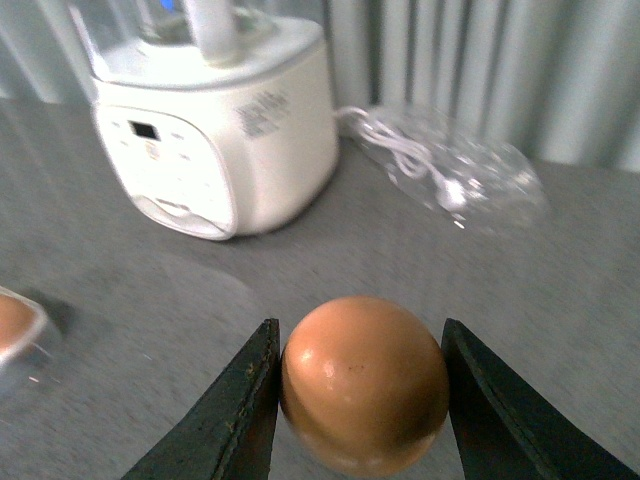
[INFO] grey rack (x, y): Not found
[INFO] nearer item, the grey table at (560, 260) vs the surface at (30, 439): The surface at (30, 439)
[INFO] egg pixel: (365, 384)
